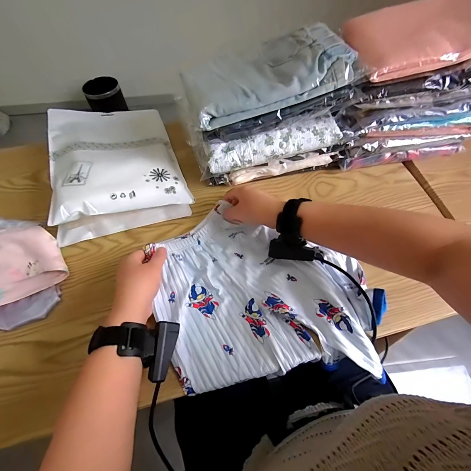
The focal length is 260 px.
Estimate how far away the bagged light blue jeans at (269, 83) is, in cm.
43.7
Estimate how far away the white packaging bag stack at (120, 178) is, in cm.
52.0
